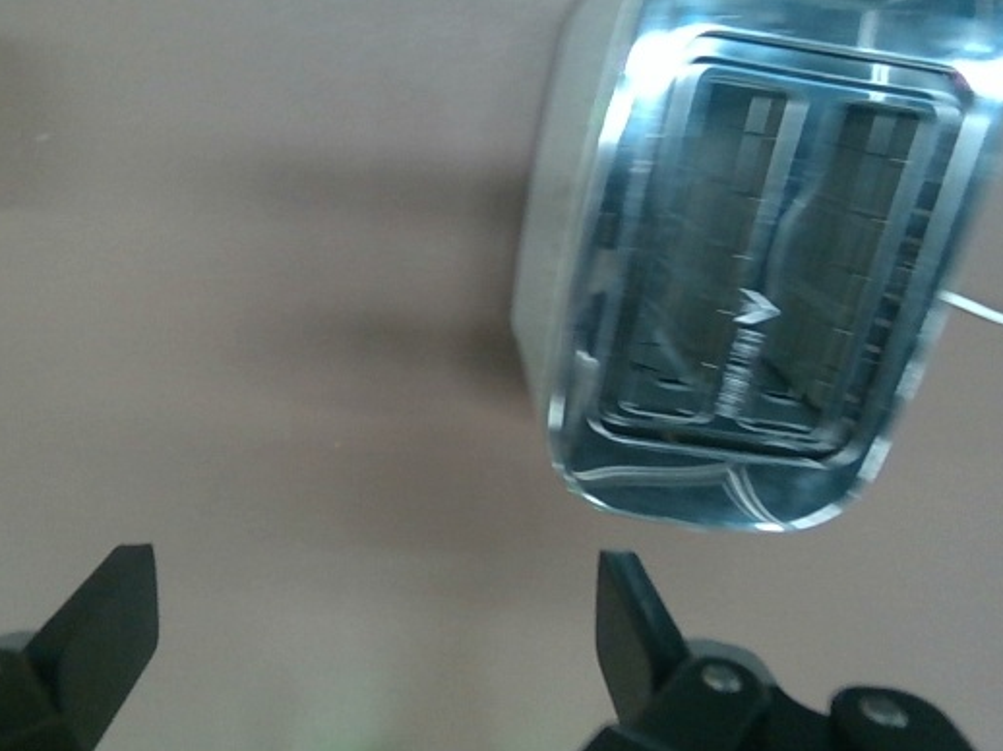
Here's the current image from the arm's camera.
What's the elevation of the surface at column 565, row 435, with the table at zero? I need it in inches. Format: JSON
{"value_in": 7.1}
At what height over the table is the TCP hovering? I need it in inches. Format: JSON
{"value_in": 13.2}
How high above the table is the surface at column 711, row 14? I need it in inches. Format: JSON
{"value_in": 7.2}
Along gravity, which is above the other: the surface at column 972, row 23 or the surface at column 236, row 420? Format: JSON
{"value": "surface at column 972, row 23"}
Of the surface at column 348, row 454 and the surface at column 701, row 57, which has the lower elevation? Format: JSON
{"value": "surface at column 348, row 454"}
